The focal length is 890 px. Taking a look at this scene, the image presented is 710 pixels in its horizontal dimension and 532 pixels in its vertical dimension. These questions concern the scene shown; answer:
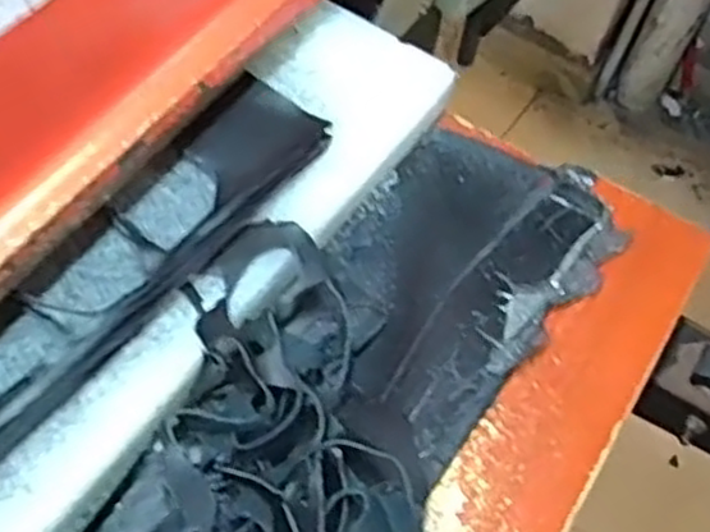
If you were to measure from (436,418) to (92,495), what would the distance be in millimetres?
191

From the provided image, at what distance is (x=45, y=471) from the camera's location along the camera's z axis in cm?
45.9

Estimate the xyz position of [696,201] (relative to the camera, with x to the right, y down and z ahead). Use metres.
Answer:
(0.778, -0.147, 2.006)

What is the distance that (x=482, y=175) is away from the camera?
2.040ft

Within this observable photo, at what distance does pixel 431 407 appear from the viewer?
51.2cm

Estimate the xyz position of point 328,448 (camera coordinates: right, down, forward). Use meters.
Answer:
(-0.015, 0.099, 0.480)

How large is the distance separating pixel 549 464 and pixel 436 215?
0.19 m

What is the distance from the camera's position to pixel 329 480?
47.5cm

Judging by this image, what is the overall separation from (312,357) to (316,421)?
4.7 centimetres

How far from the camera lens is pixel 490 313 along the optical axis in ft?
1.80

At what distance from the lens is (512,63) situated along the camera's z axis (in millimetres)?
2102

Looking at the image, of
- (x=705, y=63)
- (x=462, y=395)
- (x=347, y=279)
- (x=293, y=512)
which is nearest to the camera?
(x=293, y=512)

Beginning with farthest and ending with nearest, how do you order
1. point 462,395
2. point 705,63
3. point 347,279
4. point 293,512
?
point 705,63
point 347,279
point 462,395
point 293,512

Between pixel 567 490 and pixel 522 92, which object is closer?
pixel 567 490

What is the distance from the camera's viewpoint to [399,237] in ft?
1.96

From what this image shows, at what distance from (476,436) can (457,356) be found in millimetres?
50

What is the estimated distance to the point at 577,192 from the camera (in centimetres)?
60.4

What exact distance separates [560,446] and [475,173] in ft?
0.68

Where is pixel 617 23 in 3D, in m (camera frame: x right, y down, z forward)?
(0.574, -0.531, 1.931)

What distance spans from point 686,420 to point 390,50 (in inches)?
12.98

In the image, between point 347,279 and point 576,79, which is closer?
point 347,279

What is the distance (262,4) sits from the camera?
0.57m

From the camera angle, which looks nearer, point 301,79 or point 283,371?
point 283,371
